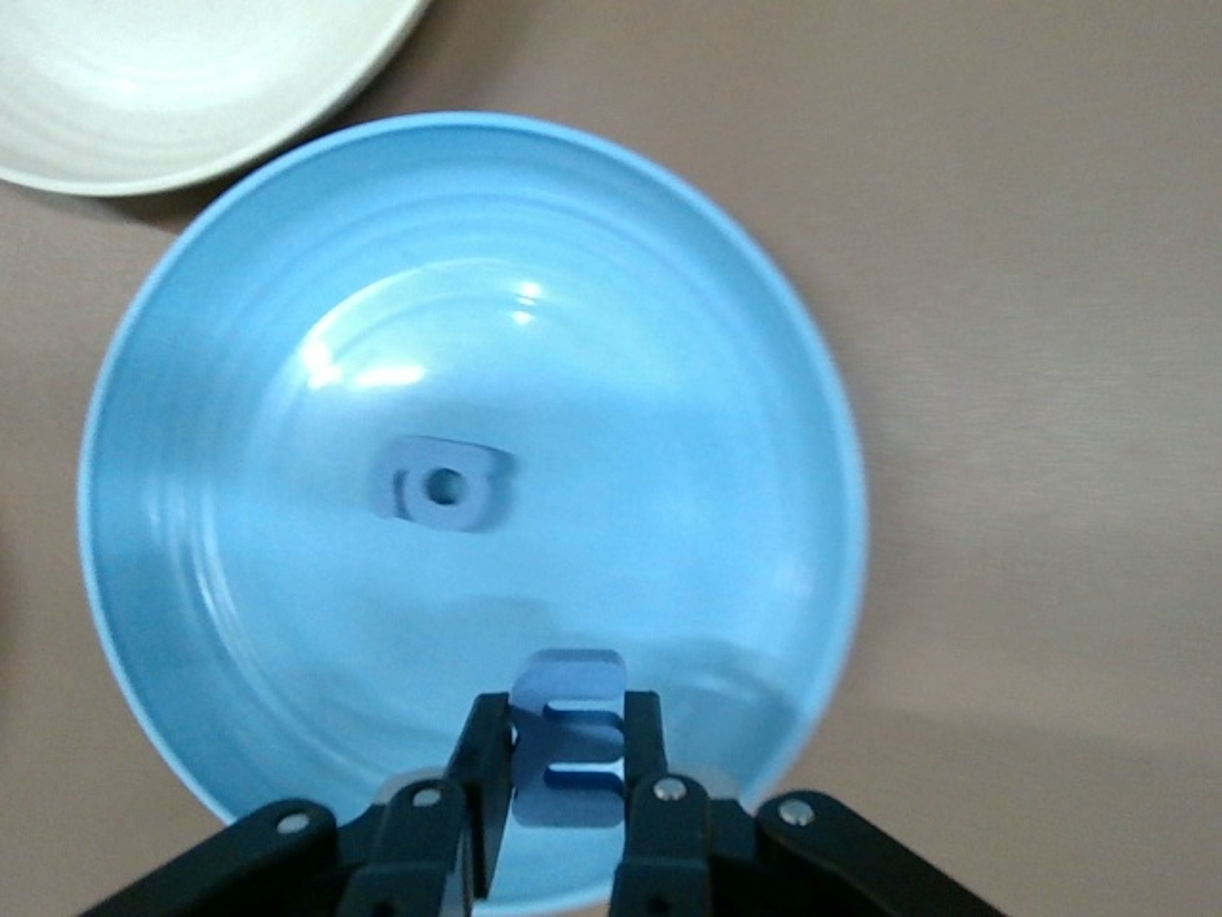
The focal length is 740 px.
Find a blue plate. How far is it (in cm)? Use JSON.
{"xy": [434, 314], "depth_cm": 20.4}
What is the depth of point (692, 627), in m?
0.20
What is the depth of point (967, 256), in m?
0.19
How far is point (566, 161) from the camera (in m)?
0.18
